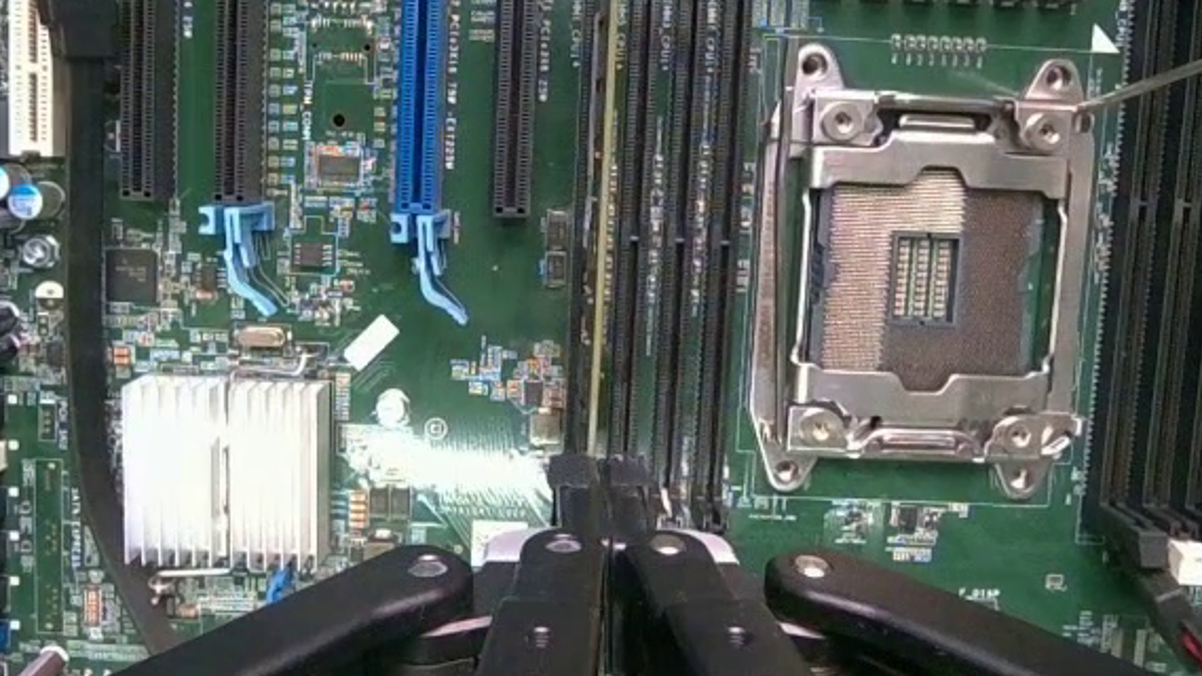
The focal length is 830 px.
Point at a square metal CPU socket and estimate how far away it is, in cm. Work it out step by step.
Pixel: (926, 334)
Edges: (912, 459), (930, 98)
Size in pixels = √((930 - 912)² + (459 - 98)²) = 361 px
Real size ≈ 8.3 cm
Depth = focal length × real size / size in pixels = 830 × 8.3 / 361 = 19.1 cm
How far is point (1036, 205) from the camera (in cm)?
18.9
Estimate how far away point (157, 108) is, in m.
0.184
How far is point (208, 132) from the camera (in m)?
0.190
